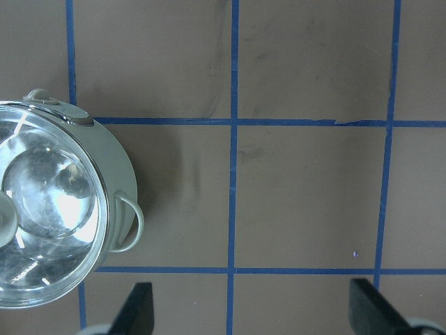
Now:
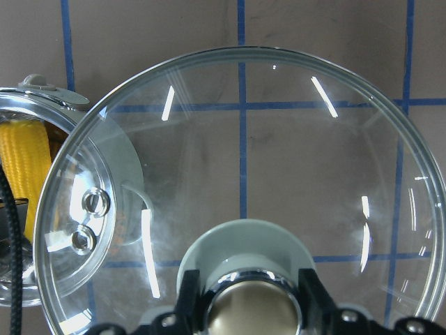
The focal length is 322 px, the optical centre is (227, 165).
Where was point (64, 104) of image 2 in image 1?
[64, 118]
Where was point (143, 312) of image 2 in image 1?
hidden
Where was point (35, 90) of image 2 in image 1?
[38, 104]
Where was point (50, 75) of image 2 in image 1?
[53, 87]
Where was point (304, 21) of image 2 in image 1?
[295, 44]
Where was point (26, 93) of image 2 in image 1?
[30, 107]
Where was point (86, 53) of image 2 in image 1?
[88, 68]
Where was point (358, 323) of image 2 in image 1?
on the gripper
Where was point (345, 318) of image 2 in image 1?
on the gripper
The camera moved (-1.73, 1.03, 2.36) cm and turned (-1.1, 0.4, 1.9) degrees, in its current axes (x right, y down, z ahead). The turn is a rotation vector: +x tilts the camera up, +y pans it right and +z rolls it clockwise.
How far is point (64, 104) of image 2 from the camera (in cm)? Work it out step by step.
In image 1: (64, 118)
Lens distortion: small
With the camera's turn undone = (64, 118) rotated by (1.1, -0.4, -1.9) degrees = (59, 117)
Disparity in y = 117 - 104 = 13 px
Pixels from centre = 117 - 165 = -48 px
Depth = (focal length * move down - pixels from centre * move ahead) / disparity = (322 * 1.03 - (-48) * 2.36) / 13 = (331.66 - (-113.28)) / 13 = 444.94 / 13 = 34.2 cm
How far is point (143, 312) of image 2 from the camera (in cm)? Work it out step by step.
In image 1: hidden, so can't triangulate
Estimated depth ~ 25.5 cm
